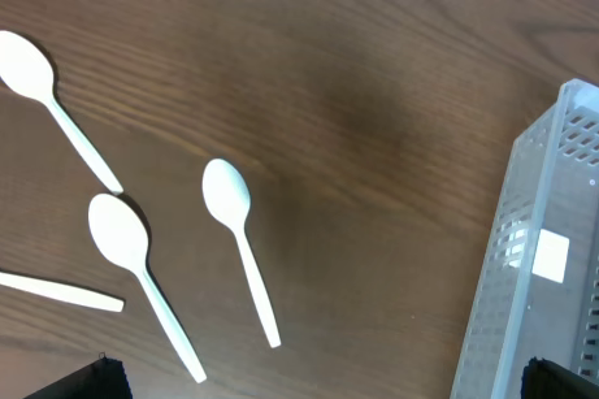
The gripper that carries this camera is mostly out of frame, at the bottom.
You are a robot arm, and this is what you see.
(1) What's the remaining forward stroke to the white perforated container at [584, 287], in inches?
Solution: 10.3in.
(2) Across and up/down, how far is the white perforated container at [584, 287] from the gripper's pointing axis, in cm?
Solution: Right by 24.9cm; down by 14.7cm.
